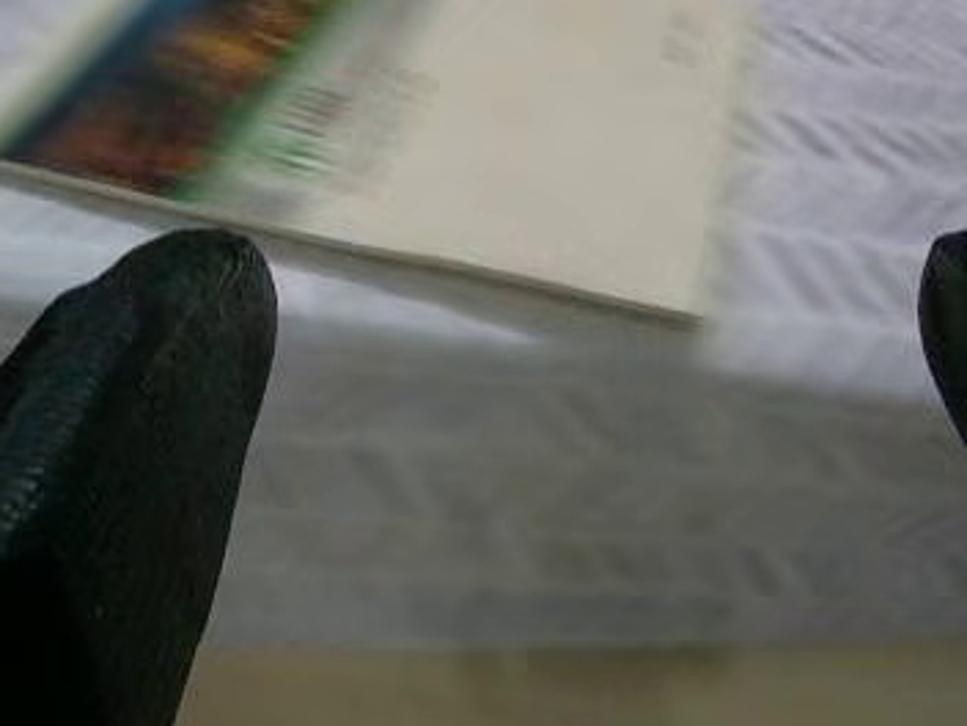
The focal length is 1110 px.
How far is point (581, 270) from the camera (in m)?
0.390
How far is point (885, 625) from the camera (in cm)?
46.5
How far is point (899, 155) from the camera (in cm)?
45.4
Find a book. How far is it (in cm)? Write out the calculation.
Location: (391, 105)
Edge pixels: (79, 30), (726, 159)
Span in the image = sqrt((726 - 79)**2 + (159 - 30)**2) = 660 px
Actual span ~ 27.6 cm
Depth = focal length * actual span / span in the image = 1110 * 27.6 / 660 = 46.4 cm
